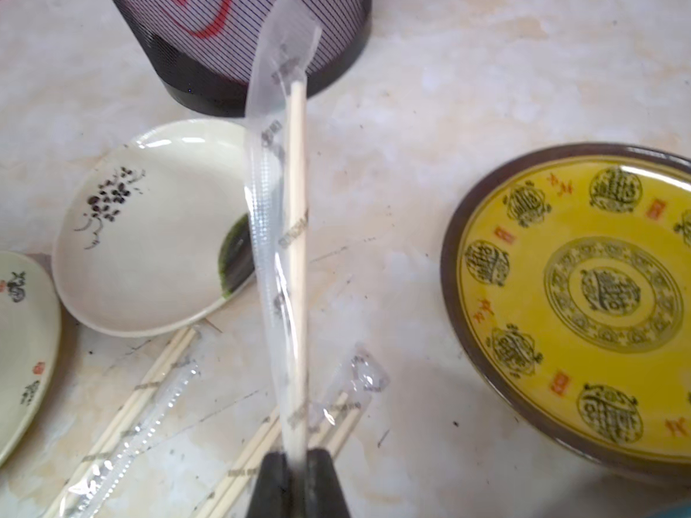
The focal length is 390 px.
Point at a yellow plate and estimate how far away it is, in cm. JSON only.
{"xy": [649, 313], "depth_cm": 18.3}
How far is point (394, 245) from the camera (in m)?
0.230
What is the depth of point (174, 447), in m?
0.195
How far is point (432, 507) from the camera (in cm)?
16.7
